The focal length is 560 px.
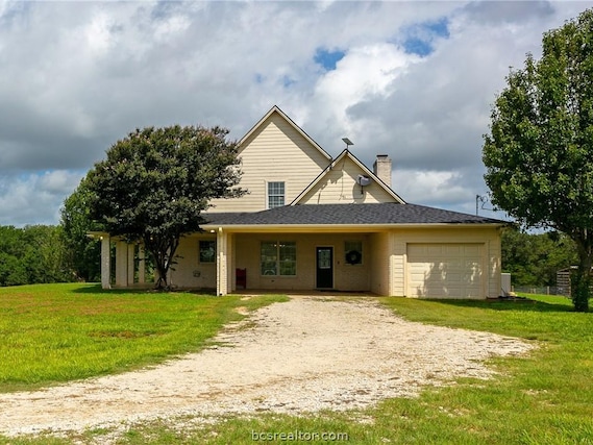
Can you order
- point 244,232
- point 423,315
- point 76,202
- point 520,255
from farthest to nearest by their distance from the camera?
point 520,255, point 76,202, point 244,232, point 423,315

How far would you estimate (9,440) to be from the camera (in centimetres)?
473

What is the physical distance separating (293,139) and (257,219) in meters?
5.50

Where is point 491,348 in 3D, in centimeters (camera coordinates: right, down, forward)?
(339, 220, 977)

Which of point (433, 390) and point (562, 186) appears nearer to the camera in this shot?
point (433, 390)

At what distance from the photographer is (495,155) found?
17.2 metres

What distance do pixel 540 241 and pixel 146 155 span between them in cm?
5635

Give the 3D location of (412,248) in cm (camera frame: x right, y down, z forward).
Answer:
(405, 91, 1968)

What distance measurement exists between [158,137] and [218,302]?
6.90 meters

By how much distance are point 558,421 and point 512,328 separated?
24.5 ft

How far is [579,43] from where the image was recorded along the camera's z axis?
16.8m

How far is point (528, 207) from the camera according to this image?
16.5 metres

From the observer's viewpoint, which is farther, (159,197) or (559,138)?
(159,197)

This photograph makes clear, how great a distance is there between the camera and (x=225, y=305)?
16.8 m

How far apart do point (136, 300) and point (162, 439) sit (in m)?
14.2

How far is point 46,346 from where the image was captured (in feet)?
32.2

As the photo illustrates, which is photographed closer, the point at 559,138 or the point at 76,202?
the point at 559,138

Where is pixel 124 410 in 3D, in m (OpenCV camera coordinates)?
(-1.75, 1.90, 5.72)

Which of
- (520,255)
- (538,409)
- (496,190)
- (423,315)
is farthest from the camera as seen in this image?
(520,255)

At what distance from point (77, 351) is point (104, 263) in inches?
574

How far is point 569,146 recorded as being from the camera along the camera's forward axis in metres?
15.6

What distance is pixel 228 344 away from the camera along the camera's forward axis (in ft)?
33.8

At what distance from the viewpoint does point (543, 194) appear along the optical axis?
1597 centimetres
